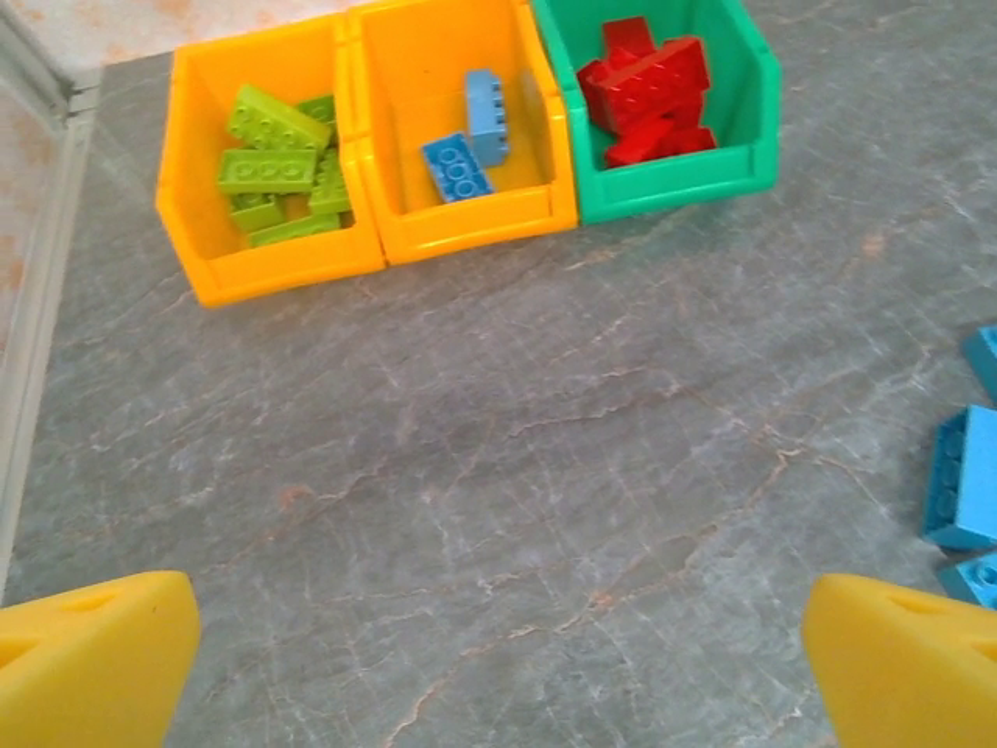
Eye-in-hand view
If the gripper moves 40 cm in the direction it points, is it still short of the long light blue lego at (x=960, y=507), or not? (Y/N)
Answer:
N
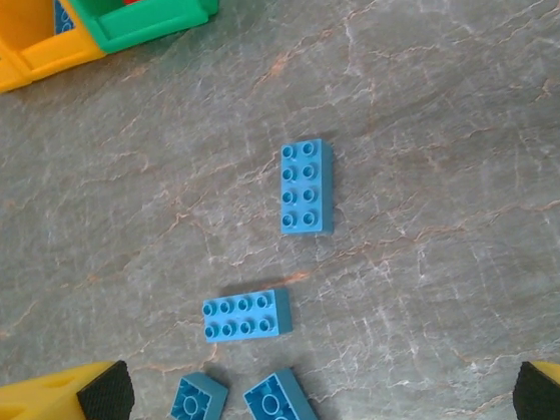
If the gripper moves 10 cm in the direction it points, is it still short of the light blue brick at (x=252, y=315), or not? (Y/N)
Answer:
Y
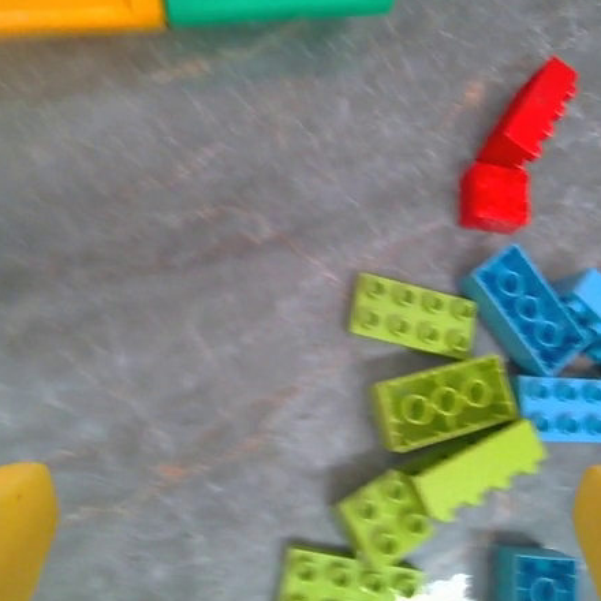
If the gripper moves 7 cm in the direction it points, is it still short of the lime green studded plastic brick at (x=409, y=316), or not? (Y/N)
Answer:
Y
